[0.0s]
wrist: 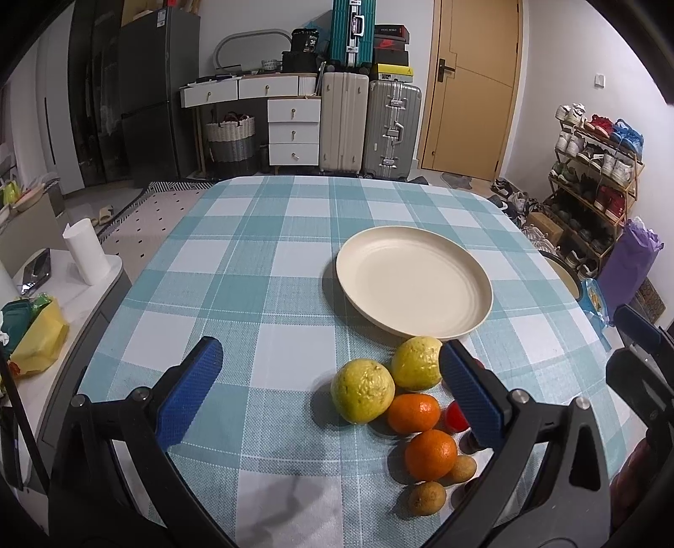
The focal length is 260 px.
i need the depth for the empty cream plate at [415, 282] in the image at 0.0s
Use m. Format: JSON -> {"value_m": 0.338}
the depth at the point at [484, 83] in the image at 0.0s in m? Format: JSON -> {"value_m": 1.701}
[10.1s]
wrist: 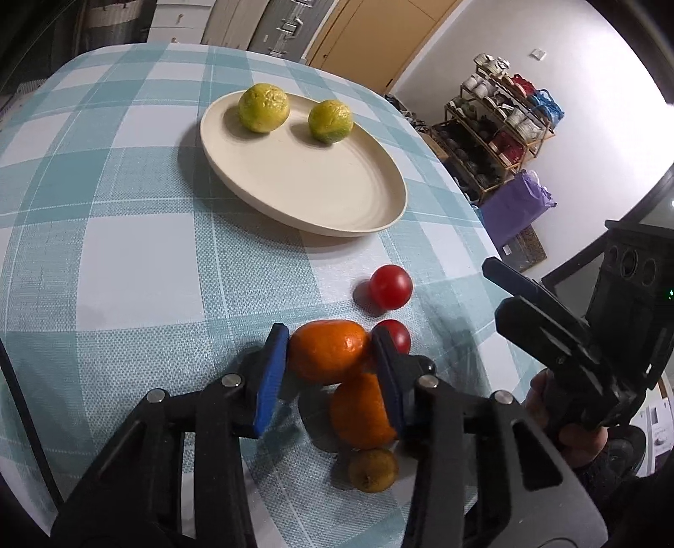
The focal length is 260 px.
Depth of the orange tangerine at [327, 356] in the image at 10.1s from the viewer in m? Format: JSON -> {"value_m": 0.112}
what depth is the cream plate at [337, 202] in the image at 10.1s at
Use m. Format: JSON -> {"value_m": 0.238}
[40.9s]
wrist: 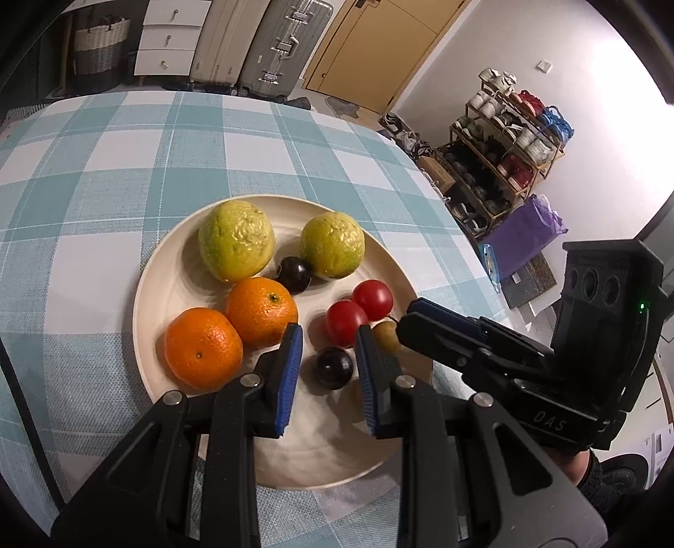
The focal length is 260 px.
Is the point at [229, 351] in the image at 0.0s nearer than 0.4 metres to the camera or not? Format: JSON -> {"value": true}
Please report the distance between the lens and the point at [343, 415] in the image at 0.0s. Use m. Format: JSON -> {"value_m": 0.181}
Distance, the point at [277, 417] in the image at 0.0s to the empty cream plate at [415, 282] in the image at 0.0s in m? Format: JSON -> {"value_m": 0.241}
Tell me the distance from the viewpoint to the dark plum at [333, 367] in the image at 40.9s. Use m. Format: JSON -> {"value_m": 0.152}
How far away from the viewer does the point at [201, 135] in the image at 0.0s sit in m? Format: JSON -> {"value_m": 1.689}
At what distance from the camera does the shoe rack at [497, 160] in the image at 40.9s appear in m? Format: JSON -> {"value_m": 1.373}
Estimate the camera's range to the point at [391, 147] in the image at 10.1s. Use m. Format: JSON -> {"value_m": 0.395}
